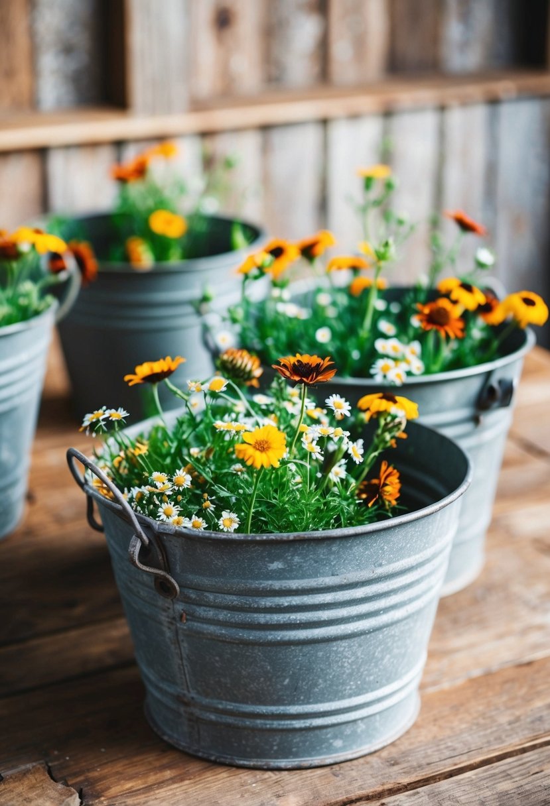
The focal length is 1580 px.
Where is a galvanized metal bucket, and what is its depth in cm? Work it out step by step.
Location: (287, 620)
Endpoints: (142, 666), (445, 569)
Size in the image = √((445 - 142)² + (666 - 569)²) = 318 px
Physical size ≈ 23.6 cm
Distance = focal length · physical size / size in the image = 1580 · 23.6 / 318 = 117.3 cm
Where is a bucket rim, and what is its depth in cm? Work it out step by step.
Location: (319, 533)
Endpoints: (97, 501), (464, 492)
Size in the image = √((464 - 97)² + (501 - 492)²) = 367 px
Physical size ≈ 26.1 cm
Distance = focal length · physical size / size in the image = 1580 · 26.1 / 367 = 112.4 cm
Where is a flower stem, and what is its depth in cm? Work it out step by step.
Location: (299, 421)
Endpoints: (289, 459), (305, 384)
Size in the image = √((305 - 289)² + (459 - 384)²) = 77 px
Physical size ≈ 5.5 cm
Distance = focal length · physical size / size in the image = 1580 · 5.5 / 77 = 112.9 cm
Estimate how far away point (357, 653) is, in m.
1.168
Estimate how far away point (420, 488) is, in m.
1.309
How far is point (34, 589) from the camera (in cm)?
145.5
